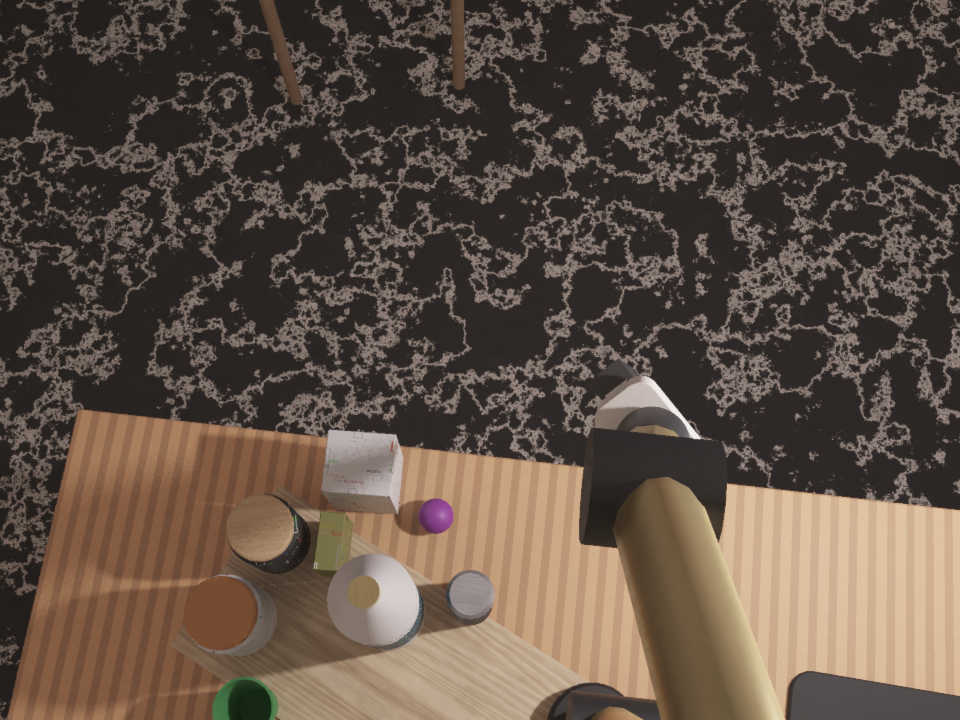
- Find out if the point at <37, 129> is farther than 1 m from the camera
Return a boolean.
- true
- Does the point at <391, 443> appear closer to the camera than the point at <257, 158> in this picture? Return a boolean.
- true
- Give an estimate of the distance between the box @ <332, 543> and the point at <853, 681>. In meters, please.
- 0.6 m
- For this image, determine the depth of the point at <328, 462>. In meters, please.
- 1.2 m
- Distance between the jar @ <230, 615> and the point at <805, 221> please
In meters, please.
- 1.7 m
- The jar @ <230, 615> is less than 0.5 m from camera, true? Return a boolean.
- false
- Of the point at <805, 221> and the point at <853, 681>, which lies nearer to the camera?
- the point at <853, 681>
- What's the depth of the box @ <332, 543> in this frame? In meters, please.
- 1.2 m
